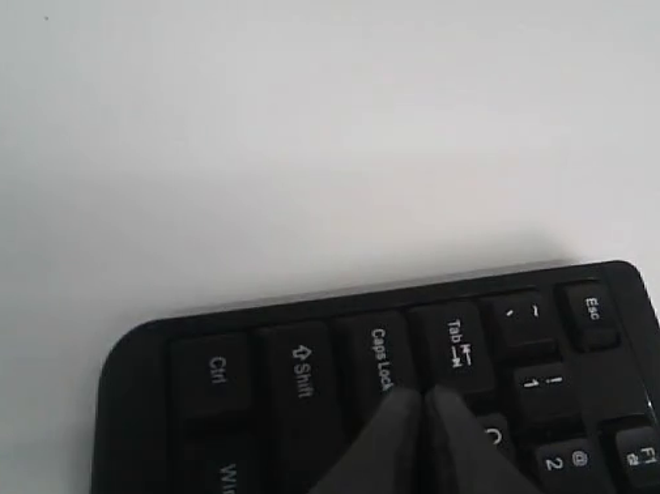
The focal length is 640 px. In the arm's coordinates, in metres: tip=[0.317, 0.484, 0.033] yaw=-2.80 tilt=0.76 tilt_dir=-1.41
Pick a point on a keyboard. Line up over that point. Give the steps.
Keyboard: pixel (229, 411)
Where the gripper would land: (384, 489)
Offset right in the picture ~ -0.039 m
Offset up in the picture ~ 0.014 m
Picture right, in the arm's axes = (cos(yaw), sin(yaw)) = (cos(-2.80), sin(-2.80)) = (-0.942, -0.335)
Picture up, in the arm's axes = (-sin(yaw), cos(yaw)) = (0.335, -0.942)
Move = offset right * picture right + offset up * picture up = -0.039 * (-0.942, -0.335) + 0.014 * (0.335, -0.942) = (0.041, 0.000) m
Goal = tip + move = (0.317, 0.484) + (0.041, 0.000) = (0.358, 0.484) m
Length of the move = sqrt(0.041**2 + 0.000**2) = 0.041 m
Lined up before moving (within 0.02 m)? 0.041 >= 0.02, so no
